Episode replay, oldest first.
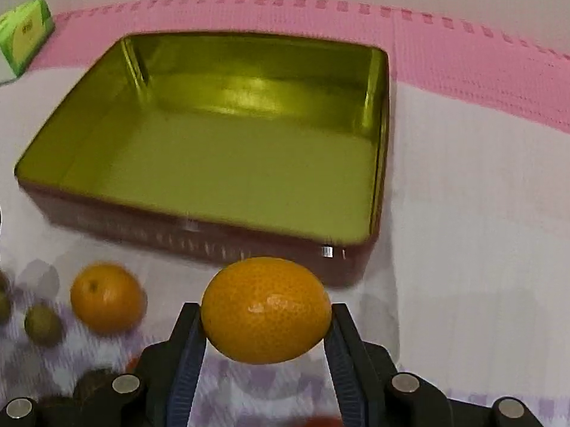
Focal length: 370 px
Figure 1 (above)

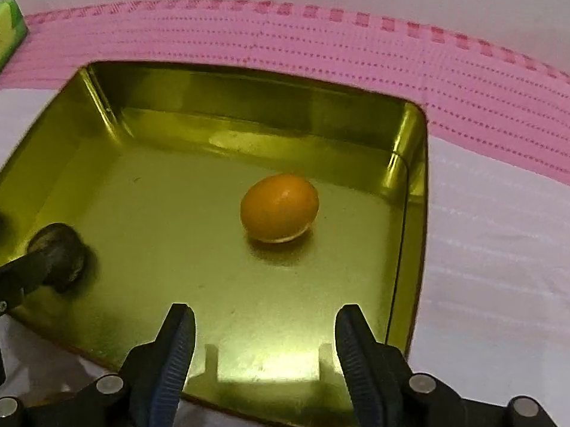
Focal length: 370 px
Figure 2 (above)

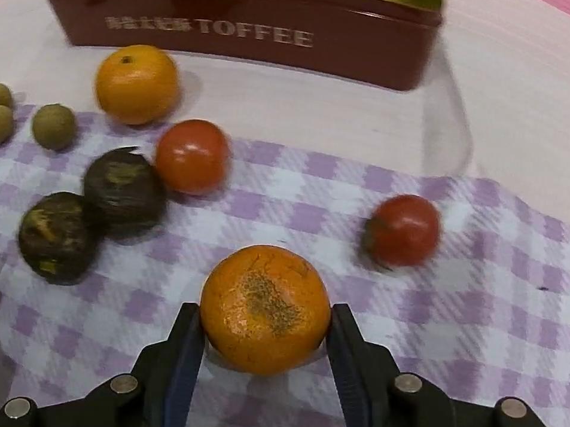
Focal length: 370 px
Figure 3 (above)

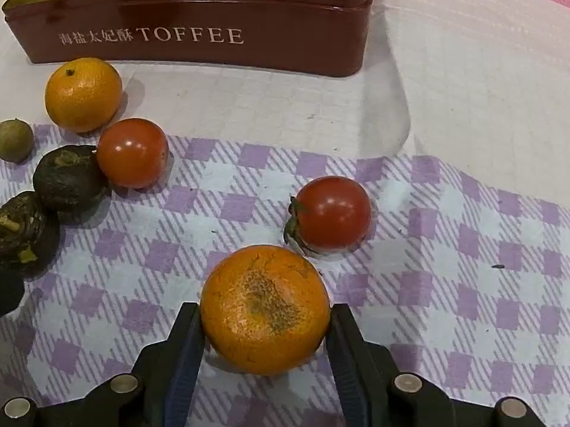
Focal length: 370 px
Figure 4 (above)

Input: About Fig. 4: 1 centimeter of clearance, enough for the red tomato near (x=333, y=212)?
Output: Nope
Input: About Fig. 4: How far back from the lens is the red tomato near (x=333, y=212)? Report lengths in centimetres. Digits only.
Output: 12.4
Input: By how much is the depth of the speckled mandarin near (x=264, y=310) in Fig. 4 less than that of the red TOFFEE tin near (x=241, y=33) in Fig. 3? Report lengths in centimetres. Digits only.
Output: 6.8
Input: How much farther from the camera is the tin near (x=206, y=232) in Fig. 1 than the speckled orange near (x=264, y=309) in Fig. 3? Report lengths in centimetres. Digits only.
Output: 8.1
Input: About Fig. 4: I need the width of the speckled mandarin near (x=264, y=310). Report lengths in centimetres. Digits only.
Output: 3.9
